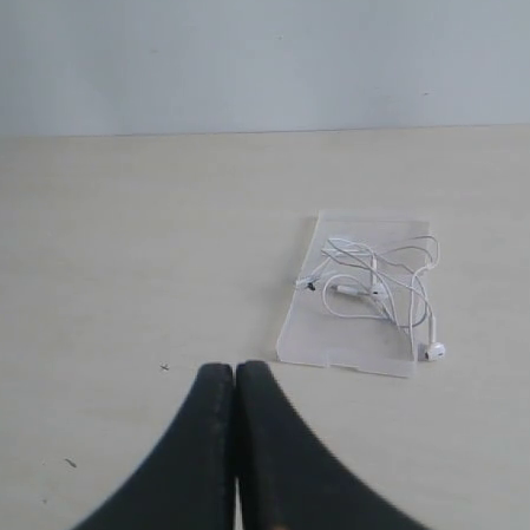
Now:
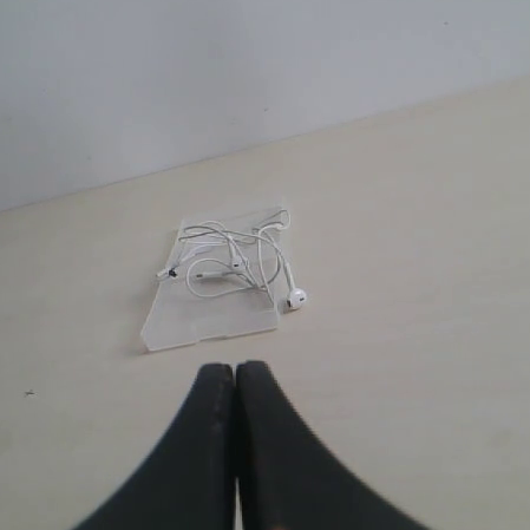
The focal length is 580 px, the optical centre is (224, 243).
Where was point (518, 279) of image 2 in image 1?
out of view
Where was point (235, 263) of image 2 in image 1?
[375, 290]
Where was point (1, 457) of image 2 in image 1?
[141, 430]
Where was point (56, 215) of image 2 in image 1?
[188, 160]
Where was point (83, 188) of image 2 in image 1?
[216, 132]
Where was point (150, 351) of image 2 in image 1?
[280, 360]
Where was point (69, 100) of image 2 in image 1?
[222, 49]
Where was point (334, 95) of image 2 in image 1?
[508, 97]
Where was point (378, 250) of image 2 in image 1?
[528, 316]
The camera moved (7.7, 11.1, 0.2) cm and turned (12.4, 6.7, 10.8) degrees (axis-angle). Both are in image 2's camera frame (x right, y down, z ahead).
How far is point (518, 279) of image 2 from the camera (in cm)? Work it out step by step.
Match in image 1: out of view, so can't triangulate
Depth ~ 38.9 cm
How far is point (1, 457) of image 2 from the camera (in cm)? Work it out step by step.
Match in image 1: (141, 430)
Lens distortion: small
Without the rotation = (141, 430) rotated by (-12.4, -6.7, -10.8) degrees = (112, 608)
Shift in y = 608 - 457 = 151 px
Pixels from centre = 608 - 243 = 365 px
Depth = (focal length * move down - pixels from centre * move ahead) / shift = (580 * 11.1 - 365 * 0.2) / 151 = (6438 - 73) / 151 = 6365 / 151 = 42.2 cm
